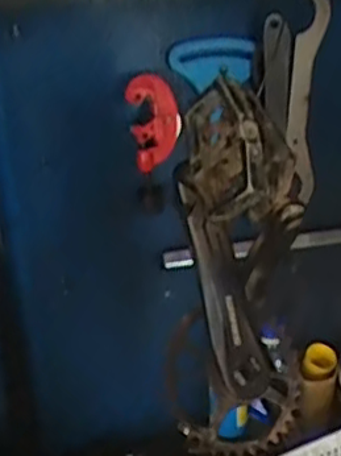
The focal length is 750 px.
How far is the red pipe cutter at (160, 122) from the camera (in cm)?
82.6
